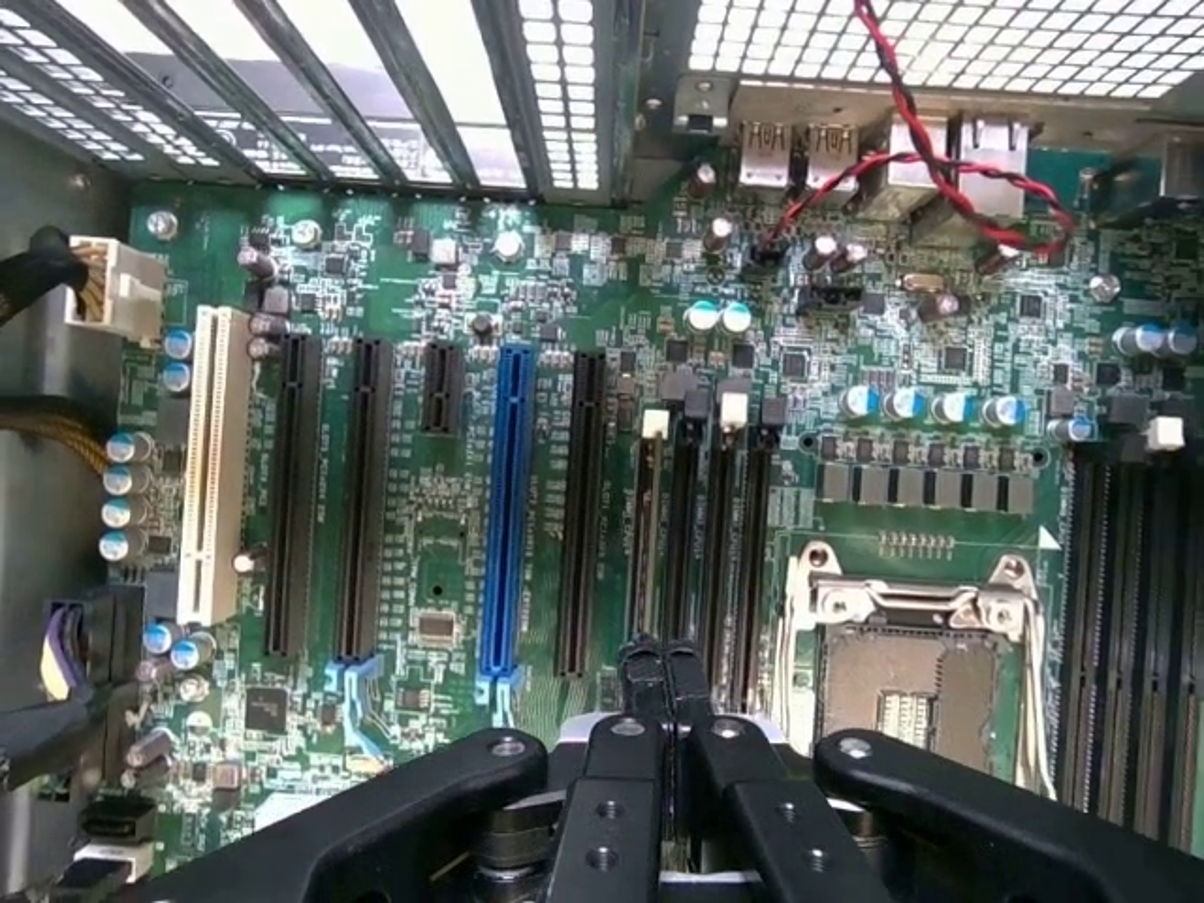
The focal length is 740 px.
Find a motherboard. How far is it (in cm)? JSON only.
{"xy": [475, 443], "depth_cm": 21.1}
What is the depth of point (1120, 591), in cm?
20.4
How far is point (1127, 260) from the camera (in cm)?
21.0
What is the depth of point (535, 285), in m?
0.211
